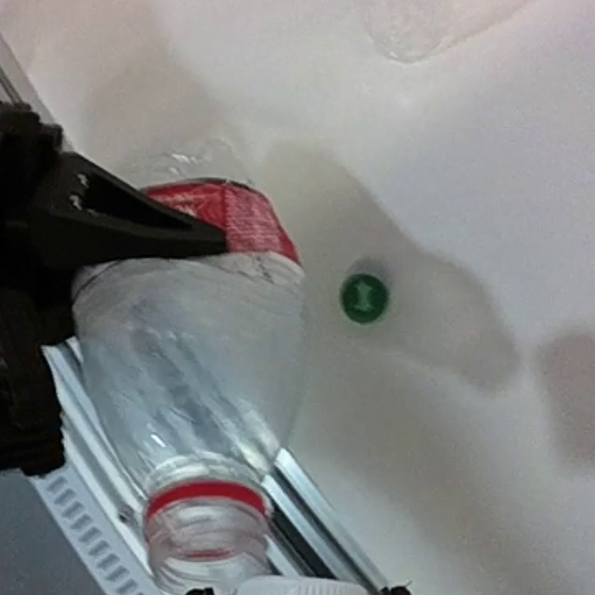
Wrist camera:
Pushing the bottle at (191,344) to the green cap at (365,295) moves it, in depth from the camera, farther
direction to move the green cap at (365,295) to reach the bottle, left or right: left
